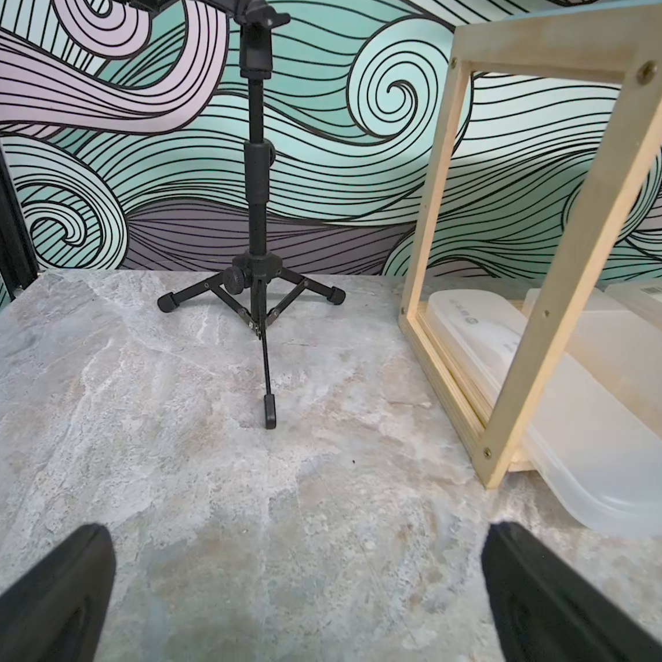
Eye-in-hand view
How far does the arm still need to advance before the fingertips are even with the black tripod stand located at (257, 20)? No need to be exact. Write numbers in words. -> twenty-one centimetres
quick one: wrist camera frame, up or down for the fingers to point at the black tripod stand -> up
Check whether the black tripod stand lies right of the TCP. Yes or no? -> no
